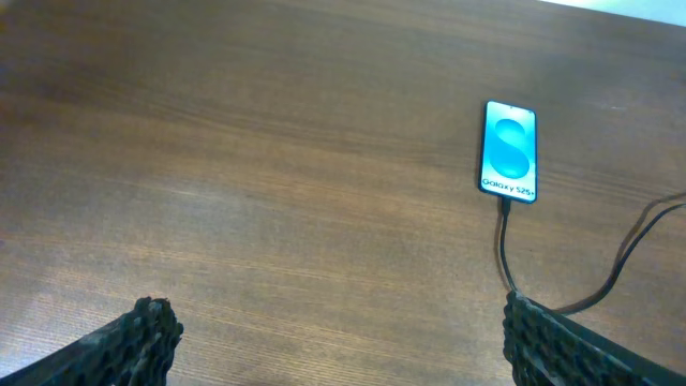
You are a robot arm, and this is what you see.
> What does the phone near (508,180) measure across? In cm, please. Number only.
7.7
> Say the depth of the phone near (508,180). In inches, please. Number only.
18.0
